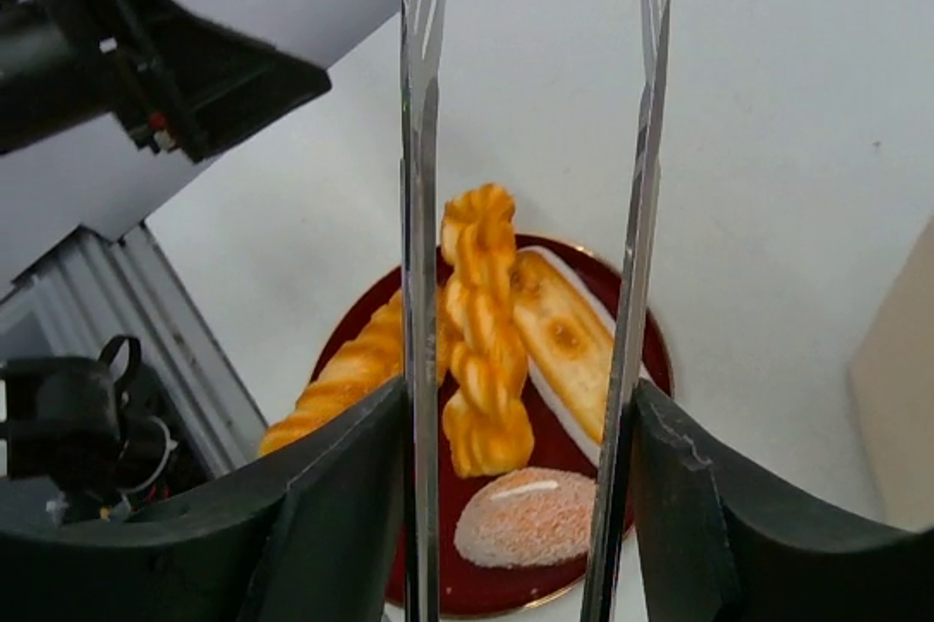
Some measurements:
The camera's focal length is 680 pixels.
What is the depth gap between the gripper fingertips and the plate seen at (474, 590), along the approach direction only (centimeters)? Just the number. 6.8
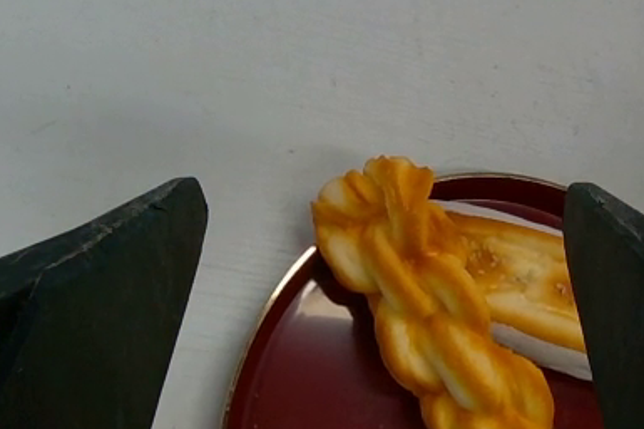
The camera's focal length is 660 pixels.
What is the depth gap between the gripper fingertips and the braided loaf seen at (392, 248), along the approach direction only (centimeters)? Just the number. 7.5
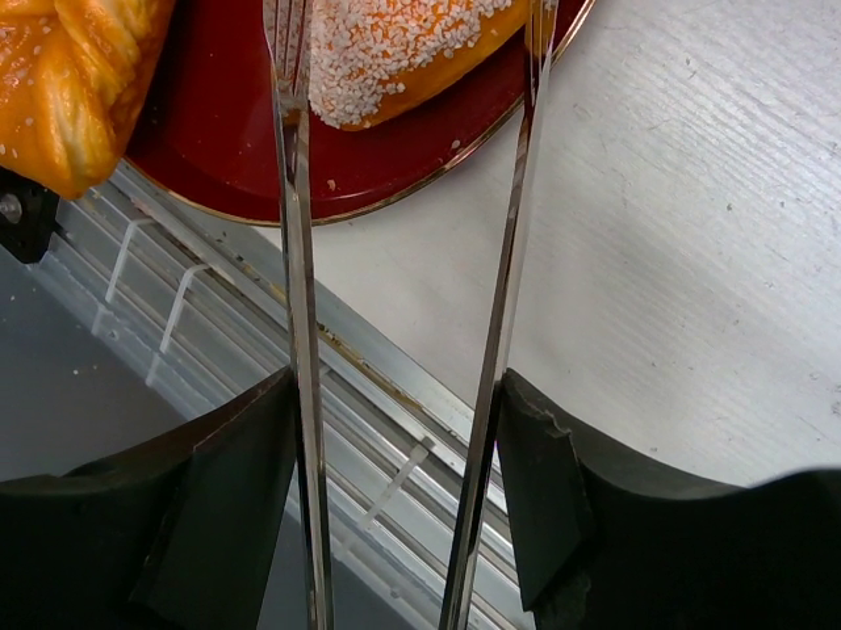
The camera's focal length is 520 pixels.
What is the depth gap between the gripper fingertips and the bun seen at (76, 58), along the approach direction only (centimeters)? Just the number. 14.5
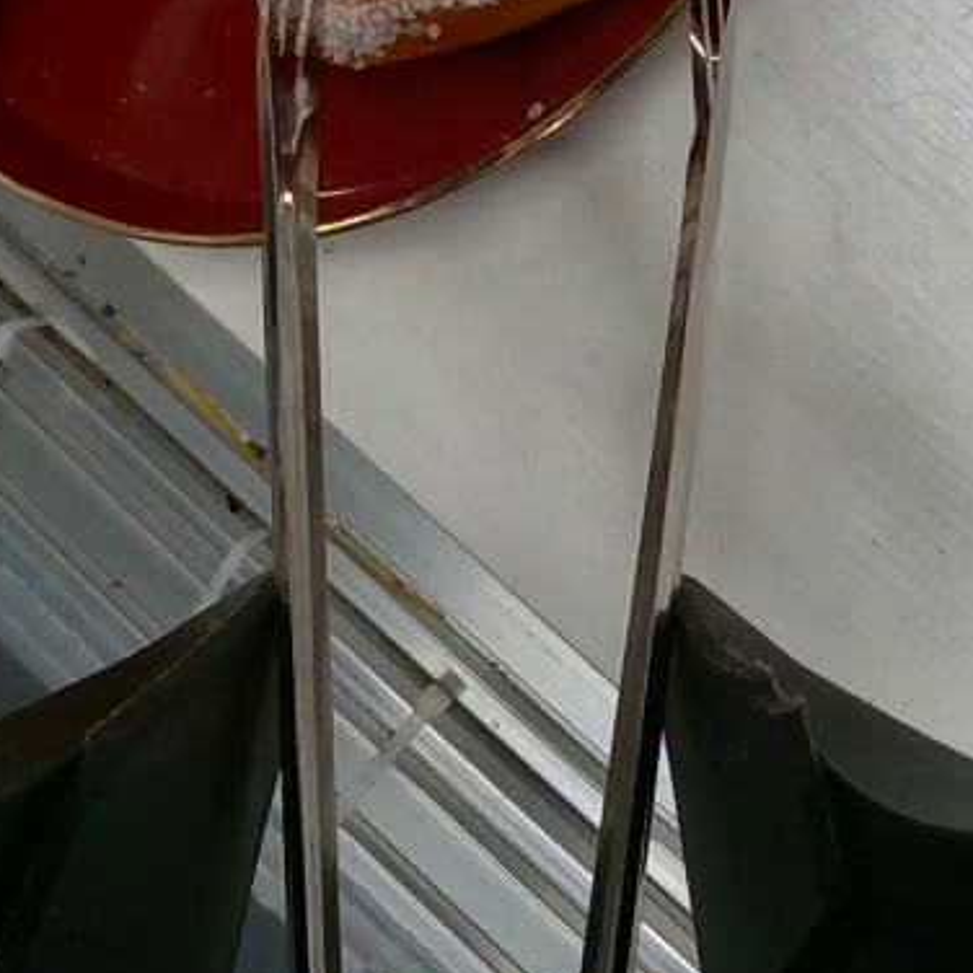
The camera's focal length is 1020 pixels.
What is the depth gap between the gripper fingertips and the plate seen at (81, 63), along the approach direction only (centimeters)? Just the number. 17.3
